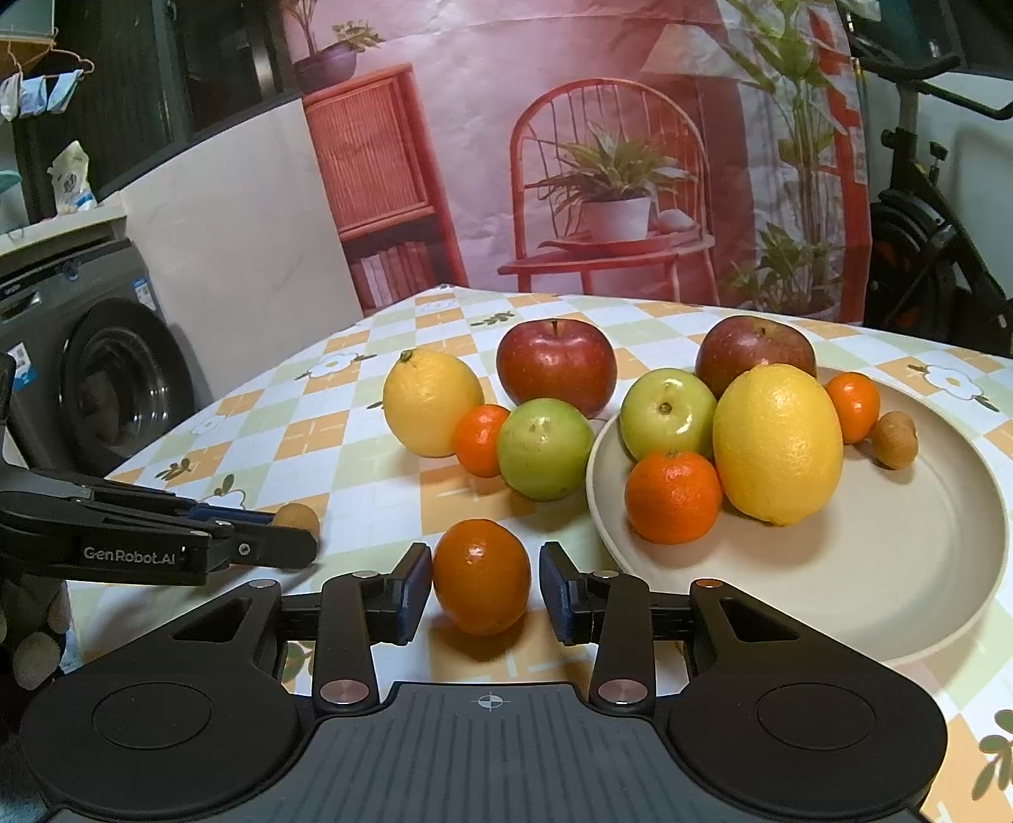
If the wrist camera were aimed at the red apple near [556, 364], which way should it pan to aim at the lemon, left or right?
right
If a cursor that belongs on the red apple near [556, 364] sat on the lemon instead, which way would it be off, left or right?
right
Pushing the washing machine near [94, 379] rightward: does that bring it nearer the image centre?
yes
